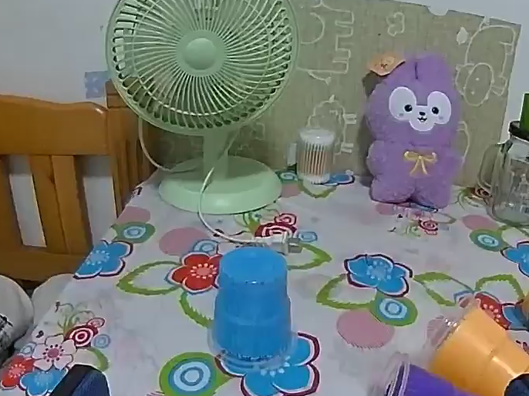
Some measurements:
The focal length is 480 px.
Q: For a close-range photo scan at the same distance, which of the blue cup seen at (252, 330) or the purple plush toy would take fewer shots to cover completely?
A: the blue cup
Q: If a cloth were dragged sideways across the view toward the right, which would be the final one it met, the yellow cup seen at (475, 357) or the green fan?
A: the yellow cup
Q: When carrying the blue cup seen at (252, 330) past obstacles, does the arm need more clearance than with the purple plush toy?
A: no
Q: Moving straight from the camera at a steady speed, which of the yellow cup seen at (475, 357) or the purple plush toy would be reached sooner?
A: the yellow cup
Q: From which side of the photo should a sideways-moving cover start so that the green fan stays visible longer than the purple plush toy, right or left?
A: right
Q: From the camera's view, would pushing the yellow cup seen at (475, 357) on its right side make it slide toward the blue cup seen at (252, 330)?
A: yes
